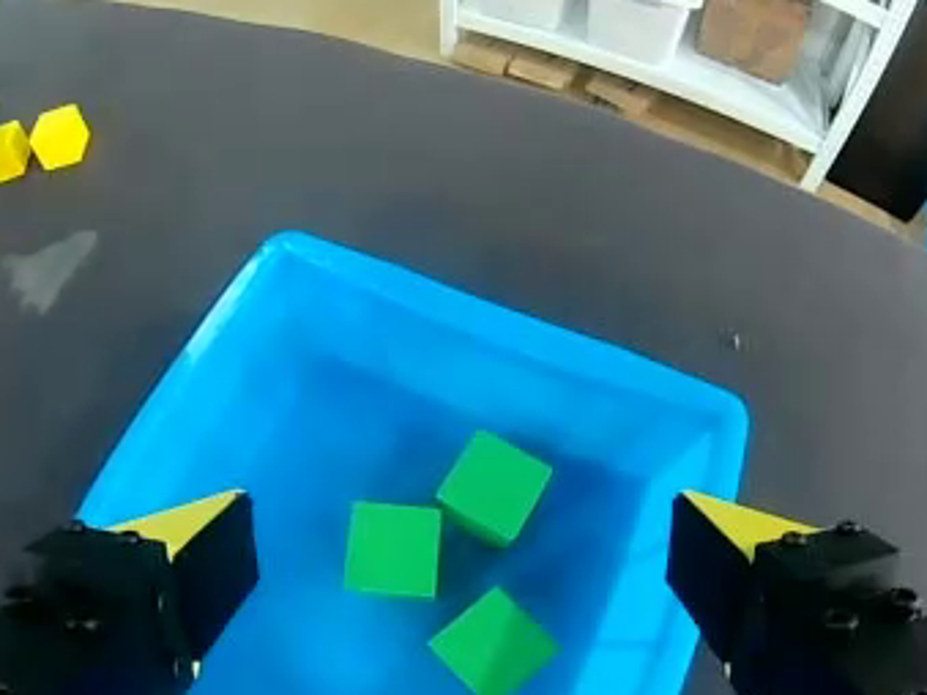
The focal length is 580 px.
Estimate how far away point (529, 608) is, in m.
0.188
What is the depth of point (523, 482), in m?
0.185
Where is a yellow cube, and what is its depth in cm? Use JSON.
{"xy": [61, 132], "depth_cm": 29.8}
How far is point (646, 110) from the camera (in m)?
1.471
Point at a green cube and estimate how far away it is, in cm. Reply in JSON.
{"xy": [493, 488], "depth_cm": 18.3}
